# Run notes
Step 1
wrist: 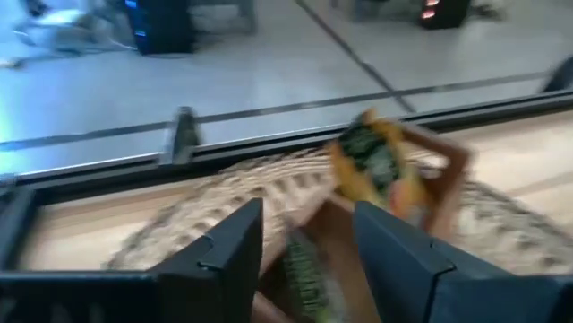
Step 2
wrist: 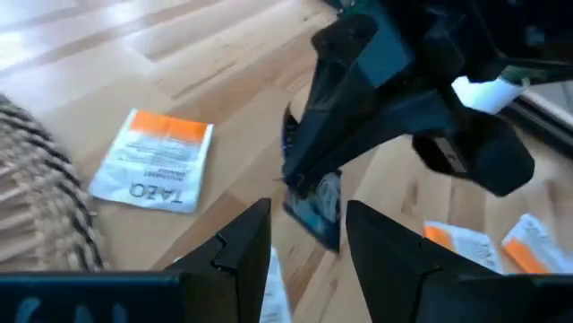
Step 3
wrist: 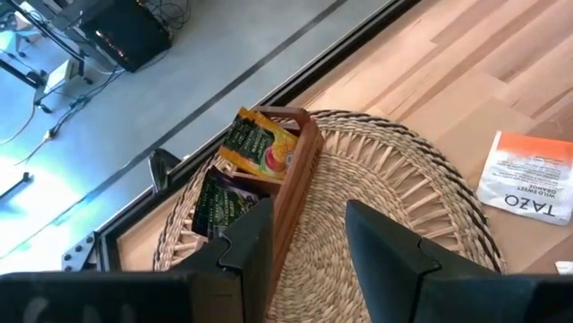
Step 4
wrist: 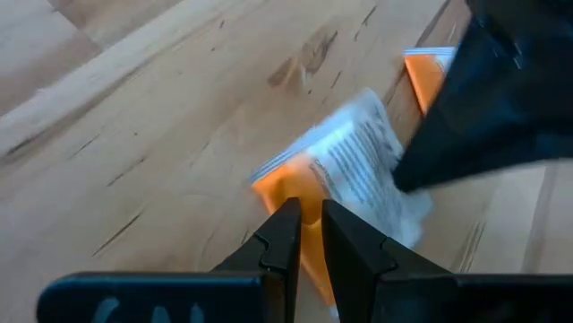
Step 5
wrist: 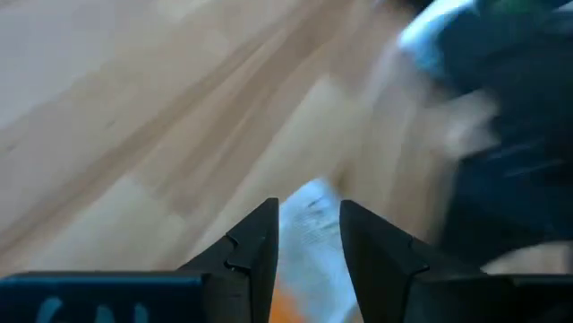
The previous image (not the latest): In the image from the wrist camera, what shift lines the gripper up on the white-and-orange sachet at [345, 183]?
right 0.5 in, up 0.3 in
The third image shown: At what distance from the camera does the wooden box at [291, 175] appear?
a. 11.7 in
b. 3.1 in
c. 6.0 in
a
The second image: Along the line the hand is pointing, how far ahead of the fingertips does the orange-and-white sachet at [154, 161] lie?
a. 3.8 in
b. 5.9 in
a
